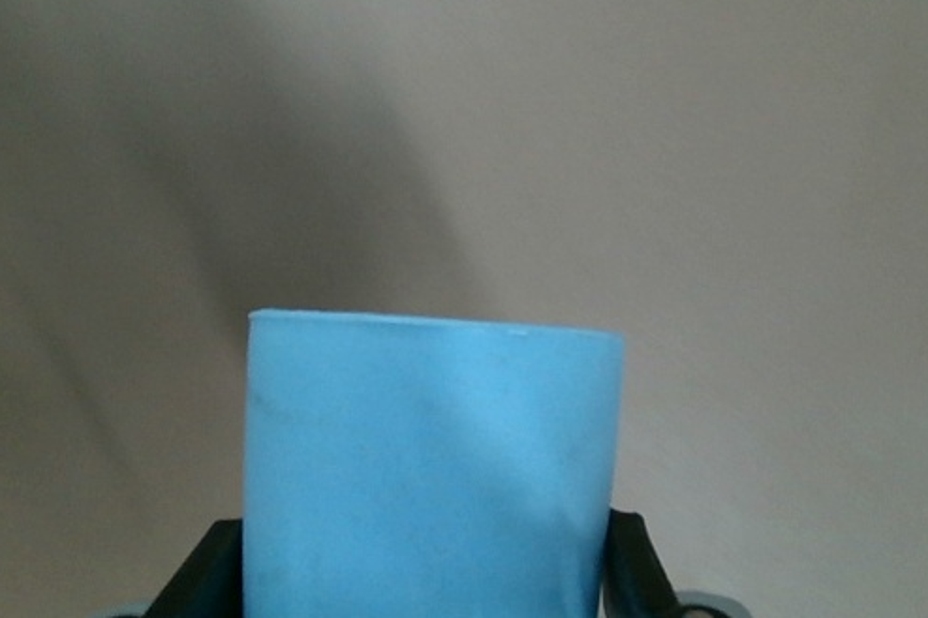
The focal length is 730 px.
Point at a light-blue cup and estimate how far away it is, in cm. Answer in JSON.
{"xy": [431, 455], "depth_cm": 11.8}
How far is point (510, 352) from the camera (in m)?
0.119
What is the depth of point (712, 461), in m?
0.323
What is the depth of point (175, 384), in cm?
32.5
